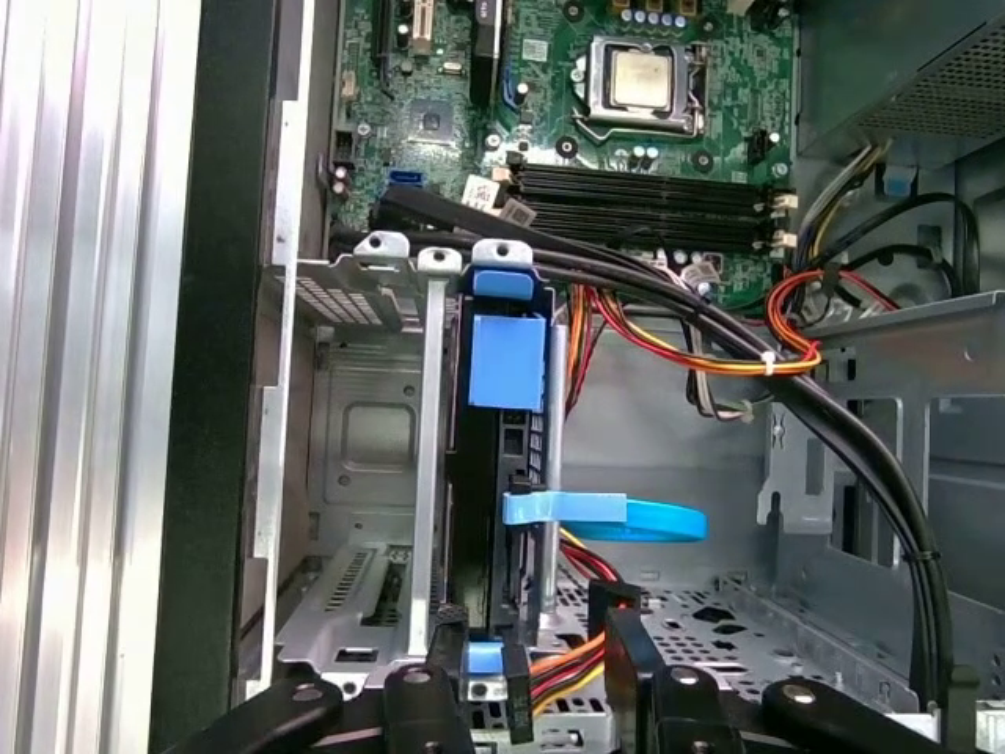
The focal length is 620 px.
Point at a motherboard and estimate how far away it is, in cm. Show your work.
Location: (628, 95)
Opposite edges: (332, 136), (789, 156)
Apparent span = √((789 - 332)² + (156 - 136)²) = 457 px
True span ≈ 24.3 cm
Distance from the camera = focal length × true span / apparent span = 620 × 24.3 / 457 = 33.0 cm
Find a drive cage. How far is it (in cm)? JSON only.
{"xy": [369, 456], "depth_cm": 32.3}
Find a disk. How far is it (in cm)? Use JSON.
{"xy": [498, 473], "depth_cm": 18.0}
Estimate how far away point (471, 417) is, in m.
0.179
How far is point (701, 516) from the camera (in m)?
0.183
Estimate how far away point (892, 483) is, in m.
0.219
